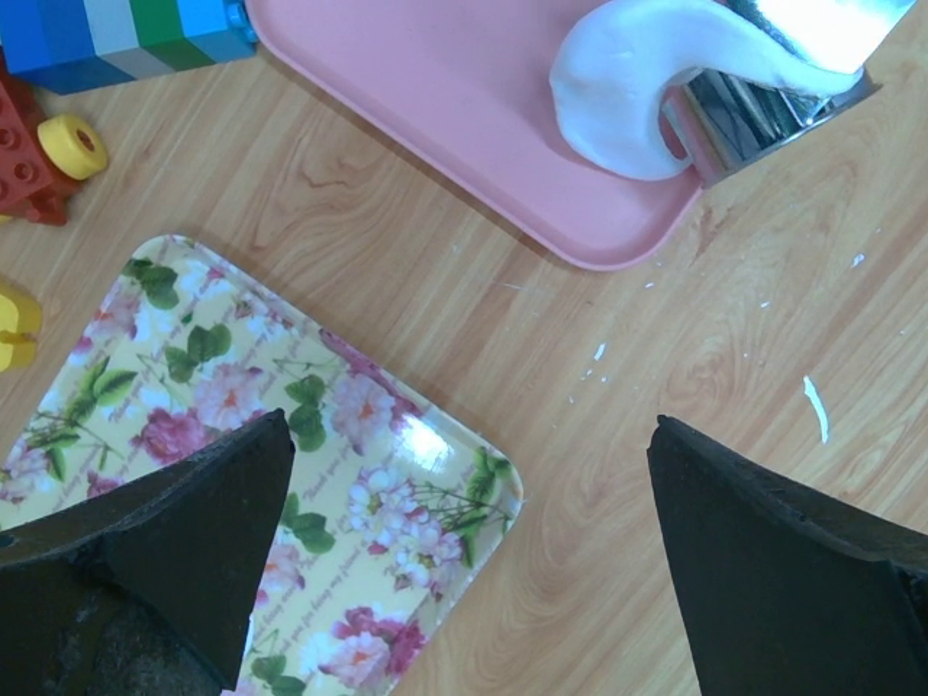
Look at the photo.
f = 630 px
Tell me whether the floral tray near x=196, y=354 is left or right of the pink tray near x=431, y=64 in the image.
left

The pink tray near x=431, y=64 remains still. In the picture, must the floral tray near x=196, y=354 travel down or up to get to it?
up

